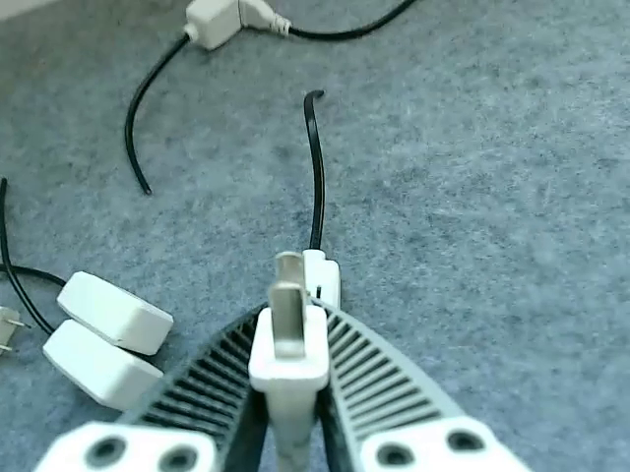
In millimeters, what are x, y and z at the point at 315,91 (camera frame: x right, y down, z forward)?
(1, -89, 273)

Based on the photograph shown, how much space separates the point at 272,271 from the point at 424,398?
0.147 m

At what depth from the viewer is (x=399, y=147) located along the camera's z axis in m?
0.250

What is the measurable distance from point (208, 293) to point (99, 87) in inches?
6.78

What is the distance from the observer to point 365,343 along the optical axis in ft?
0.336

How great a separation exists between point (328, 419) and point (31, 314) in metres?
0.196

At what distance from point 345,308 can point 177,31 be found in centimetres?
23.4

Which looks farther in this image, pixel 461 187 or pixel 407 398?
pixel 461 187

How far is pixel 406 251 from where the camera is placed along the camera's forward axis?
0.727ft

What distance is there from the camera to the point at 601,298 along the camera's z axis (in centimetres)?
20.4

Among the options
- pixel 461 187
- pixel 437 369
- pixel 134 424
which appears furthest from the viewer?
pixel 461 187

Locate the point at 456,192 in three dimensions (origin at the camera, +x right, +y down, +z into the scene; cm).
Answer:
(7.5, -2.3, 23.4)

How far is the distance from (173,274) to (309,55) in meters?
0.166

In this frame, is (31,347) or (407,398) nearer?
(407,398)

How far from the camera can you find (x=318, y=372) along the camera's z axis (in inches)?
3.56

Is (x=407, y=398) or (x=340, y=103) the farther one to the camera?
(x=340, y=103)

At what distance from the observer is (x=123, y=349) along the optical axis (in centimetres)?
19.2

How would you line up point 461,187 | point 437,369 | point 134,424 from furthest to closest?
point 461,187 → point 437,369 → point 134,424

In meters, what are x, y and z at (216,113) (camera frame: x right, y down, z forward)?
(-0.061, -0.076, 0.274)

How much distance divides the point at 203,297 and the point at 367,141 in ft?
0.411

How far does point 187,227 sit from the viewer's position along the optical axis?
9.38 inches

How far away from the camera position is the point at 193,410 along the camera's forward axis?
0.085 meters

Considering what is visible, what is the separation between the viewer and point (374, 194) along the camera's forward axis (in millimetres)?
238
